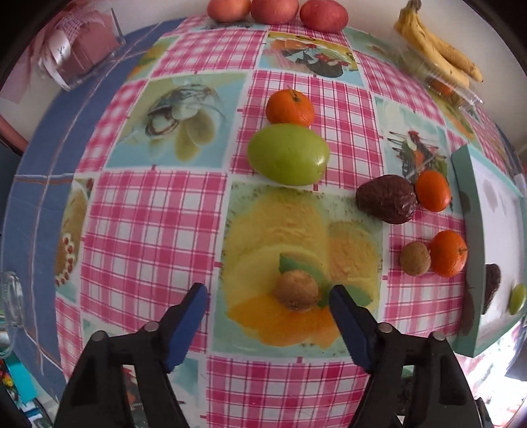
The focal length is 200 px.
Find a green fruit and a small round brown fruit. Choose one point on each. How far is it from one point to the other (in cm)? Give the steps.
Green fruit: pixel (288, 153), depth ≈ 10.6 cm
Small round brown fruit: pixel (295, 290), depth ≈ 10.5 cm
Offset across the image ≈ 7.5 cm
Depth offset = 10.6 − 10.5 = 0.1 cm
Distance = √(offset across the image² + depth offset²) = √(7.5² + 0.1²) = 7.5 cm
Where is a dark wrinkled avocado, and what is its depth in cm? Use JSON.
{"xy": [388, 198], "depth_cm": 11.2}
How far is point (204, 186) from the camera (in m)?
0.132
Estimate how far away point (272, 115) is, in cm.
12.6
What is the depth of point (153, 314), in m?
0.115
